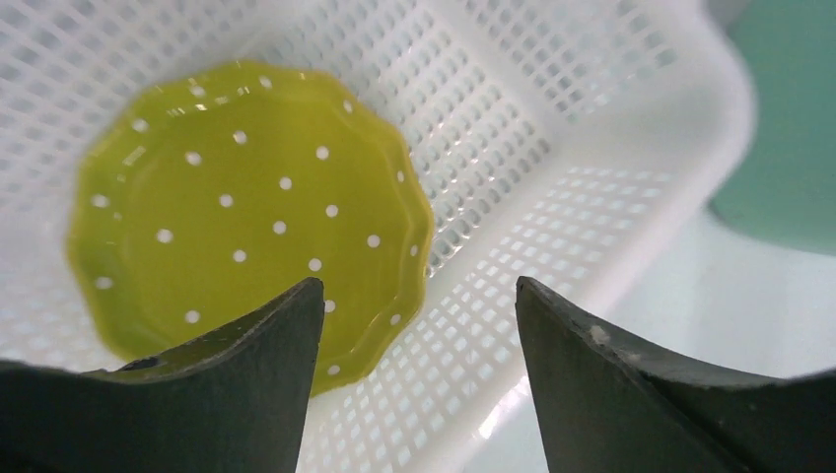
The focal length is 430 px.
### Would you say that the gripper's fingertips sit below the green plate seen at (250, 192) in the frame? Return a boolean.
true

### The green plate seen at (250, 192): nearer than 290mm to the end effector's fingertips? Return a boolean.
true

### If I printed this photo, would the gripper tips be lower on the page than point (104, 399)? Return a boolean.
false

